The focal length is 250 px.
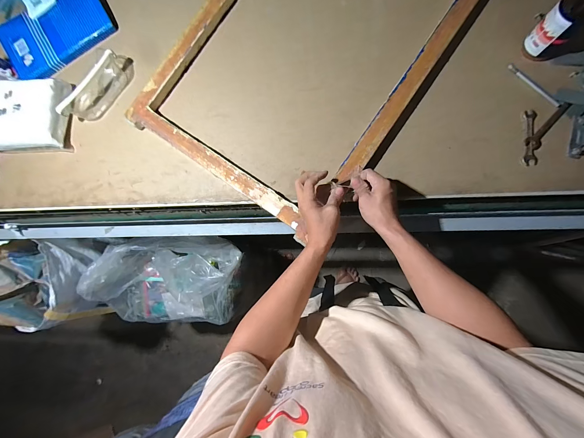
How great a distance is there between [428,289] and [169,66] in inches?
28.48

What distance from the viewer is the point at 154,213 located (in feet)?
2.073

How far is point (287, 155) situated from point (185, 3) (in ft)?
1.619

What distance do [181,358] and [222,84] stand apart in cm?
146.2

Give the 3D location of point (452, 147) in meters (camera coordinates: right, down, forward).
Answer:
(0.328, -0.146, 0.511)

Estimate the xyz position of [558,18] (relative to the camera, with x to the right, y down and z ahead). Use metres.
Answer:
(0.458, -0.345, 0.431)

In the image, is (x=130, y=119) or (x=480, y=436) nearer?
(x=480, y=436)

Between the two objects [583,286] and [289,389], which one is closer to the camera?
[289,389]

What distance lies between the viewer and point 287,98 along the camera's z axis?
1.857 feet

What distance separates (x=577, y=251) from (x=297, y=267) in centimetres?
151.1

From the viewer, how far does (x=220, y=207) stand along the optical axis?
599 mm

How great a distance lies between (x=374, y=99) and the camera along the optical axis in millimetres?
538

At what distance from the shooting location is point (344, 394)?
0.862 ft

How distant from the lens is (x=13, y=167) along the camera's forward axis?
663mm

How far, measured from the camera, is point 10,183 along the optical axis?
0.662m

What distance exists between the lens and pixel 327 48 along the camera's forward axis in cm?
56.5

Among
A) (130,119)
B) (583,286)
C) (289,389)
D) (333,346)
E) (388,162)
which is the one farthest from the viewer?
(583,286)

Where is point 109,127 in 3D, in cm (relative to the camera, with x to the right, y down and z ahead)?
(-45.5, -23.0, 62.7)

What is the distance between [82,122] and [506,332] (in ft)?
3.116

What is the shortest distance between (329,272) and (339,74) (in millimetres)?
1011

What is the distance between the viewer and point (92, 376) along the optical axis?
142.5 cm

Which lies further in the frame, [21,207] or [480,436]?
[21,207]

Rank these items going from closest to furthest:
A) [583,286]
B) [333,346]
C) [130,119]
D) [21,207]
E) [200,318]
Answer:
[333,346] < [130,119] < [21,207] < [200,318] < [583,286]
